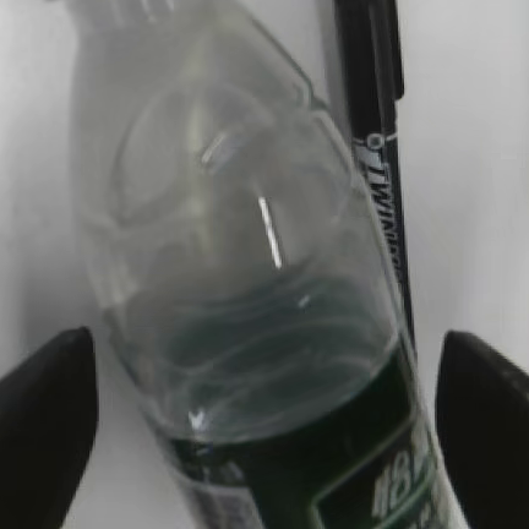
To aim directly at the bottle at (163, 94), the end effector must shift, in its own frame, up.
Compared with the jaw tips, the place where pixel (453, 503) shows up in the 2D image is lower.
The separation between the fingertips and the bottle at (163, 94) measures 66 mm.
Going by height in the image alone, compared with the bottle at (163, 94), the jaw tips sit lower.
